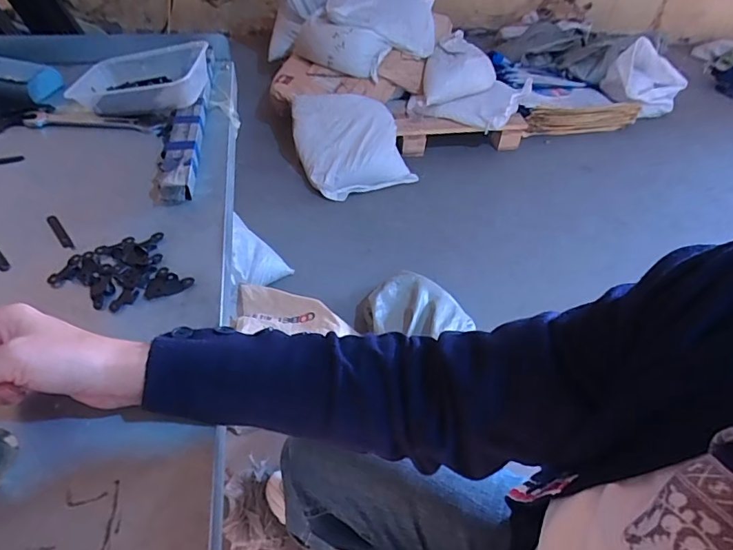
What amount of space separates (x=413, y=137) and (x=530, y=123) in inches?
27.68

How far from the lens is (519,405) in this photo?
284 millimetres

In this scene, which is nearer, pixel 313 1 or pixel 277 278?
pixel 277 278

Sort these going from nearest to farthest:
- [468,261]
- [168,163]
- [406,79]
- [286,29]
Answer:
[168,163], [468,261], [406,79], [286,29]

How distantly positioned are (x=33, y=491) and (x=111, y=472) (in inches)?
1.81

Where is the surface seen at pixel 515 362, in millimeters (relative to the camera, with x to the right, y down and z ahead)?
(93, 54, 292)

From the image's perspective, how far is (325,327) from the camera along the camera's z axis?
4.307 ft

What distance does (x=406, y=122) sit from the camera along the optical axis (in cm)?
204.1

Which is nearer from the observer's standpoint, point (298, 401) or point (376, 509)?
point (298, 401)

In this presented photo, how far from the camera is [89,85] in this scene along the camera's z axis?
0.607 m

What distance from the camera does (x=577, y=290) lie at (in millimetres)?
1786

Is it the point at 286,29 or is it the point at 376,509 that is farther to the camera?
the point at 286,29

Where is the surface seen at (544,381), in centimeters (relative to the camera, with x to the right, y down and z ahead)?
(10.5, 6.2, 27.6)

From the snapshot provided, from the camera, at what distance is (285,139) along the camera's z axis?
2.021 m

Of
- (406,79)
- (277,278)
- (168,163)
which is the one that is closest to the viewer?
(168,163)

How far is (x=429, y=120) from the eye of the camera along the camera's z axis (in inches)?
83.17

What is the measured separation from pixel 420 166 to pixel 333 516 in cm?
169.6

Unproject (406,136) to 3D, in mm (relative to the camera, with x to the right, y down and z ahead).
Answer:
(177, -598, 2049)

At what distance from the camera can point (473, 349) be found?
0.313 metres

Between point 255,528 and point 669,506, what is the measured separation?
0.913 m

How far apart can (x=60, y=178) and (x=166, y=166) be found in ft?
0.395

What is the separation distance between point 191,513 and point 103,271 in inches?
9.17

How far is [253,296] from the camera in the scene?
1403 mm
